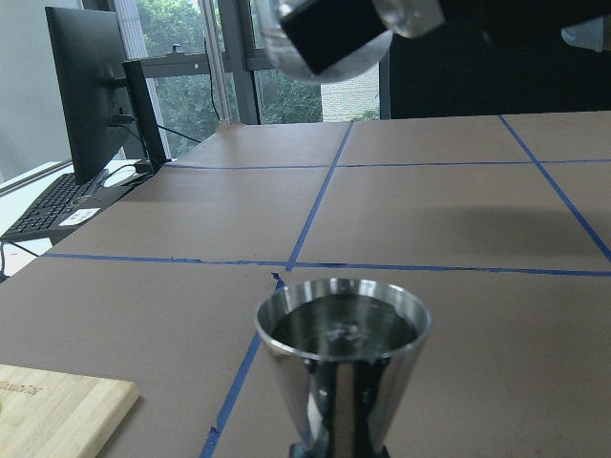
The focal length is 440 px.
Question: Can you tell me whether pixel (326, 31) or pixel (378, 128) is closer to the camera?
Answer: pixel (326, 31)

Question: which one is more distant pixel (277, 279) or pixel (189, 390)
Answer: pixel (277, 279)

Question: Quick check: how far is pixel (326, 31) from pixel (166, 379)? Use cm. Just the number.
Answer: 38.5

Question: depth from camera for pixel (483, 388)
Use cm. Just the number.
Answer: 38.4

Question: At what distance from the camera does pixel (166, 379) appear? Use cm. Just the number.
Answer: 42.6

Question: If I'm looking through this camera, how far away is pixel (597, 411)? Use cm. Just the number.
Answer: 35.2

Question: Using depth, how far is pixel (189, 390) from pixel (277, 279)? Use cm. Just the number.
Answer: 19.3

